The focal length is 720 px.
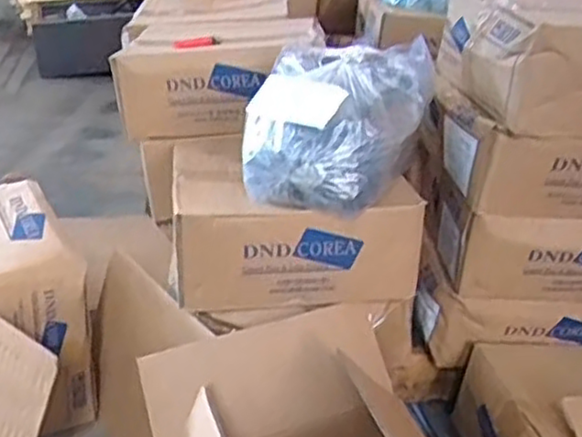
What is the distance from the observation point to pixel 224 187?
100.8 cm

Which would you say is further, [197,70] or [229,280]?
[197,70]

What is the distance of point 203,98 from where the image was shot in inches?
45.38

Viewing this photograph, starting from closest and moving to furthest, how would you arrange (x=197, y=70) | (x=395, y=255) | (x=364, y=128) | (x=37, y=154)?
(x=364, y=128) → (x=395, y=255) → (x=197, y=70) → (x=37, y=154)

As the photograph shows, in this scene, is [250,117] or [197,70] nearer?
[250,117]

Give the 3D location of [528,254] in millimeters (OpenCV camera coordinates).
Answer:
(328, 50, 997)

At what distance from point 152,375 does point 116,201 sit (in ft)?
3.571

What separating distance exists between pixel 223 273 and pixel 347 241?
0.166 meters

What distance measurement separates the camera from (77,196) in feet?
6.491

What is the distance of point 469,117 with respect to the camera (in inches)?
37.93

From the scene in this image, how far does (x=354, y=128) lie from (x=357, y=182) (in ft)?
0.214

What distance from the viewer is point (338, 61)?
974 mm

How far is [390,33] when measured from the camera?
1.532 m

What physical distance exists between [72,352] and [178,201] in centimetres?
30.0

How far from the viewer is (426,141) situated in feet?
3.848

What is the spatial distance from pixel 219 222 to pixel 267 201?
7.7 centimetres

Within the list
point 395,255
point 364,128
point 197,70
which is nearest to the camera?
point 364,128

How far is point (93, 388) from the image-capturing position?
113.2 centimetres

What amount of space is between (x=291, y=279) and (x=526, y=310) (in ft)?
1.152

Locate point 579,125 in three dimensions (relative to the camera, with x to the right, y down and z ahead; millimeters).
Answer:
(368, -119, 919)

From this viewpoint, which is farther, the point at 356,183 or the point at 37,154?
the point at 37,154

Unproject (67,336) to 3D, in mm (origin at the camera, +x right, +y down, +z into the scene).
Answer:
(-320, 169, 1032)

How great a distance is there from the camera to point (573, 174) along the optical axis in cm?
95.7
